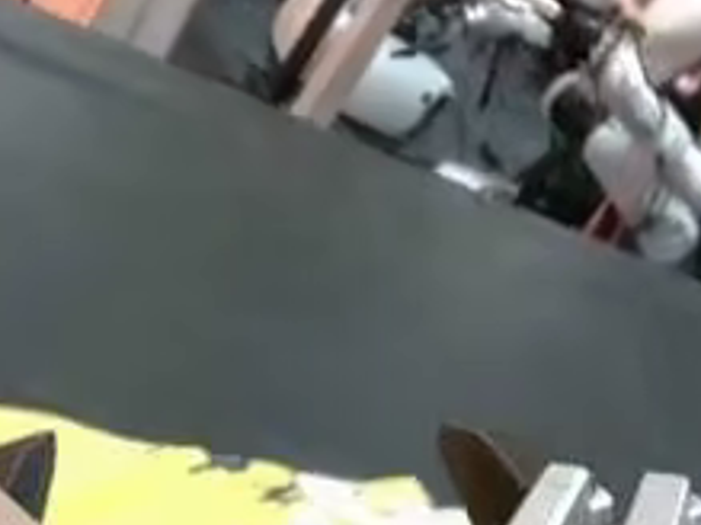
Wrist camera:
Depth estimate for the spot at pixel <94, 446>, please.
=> About 29.1 centimeters
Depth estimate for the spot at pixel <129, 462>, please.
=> About 29.2 centimeters
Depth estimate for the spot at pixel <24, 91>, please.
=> About 47.7 centimeters
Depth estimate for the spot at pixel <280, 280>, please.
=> About 48.4 centimeters
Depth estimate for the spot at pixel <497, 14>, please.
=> About 238.1 centimeters
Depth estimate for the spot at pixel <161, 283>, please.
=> About 42.5 centimeters
